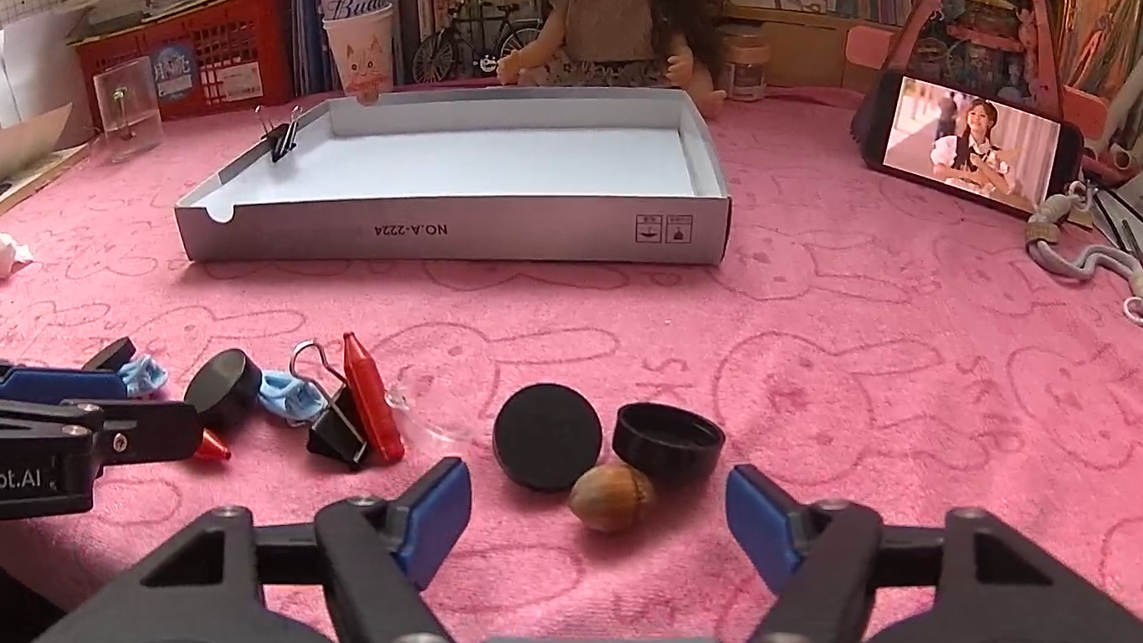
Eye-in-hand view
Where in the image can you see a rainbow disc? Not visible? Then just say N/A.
N/A
Point to a black cap. Not visible? Then just say N/A.
668,440
At which pixel can you see a black disc, and how far away, in mm? Not visible? Then just say N/A.
545,434, 187 mm
Give a pixel on the red basket, and its distance along the optical axis in mm. Not visible? Then just say N/A.
209,48, 610 mm
Where in the image do you see the phone, and how far from the camera (in mm)? Not visible? Then just say N/A.
975,144, 382 mm
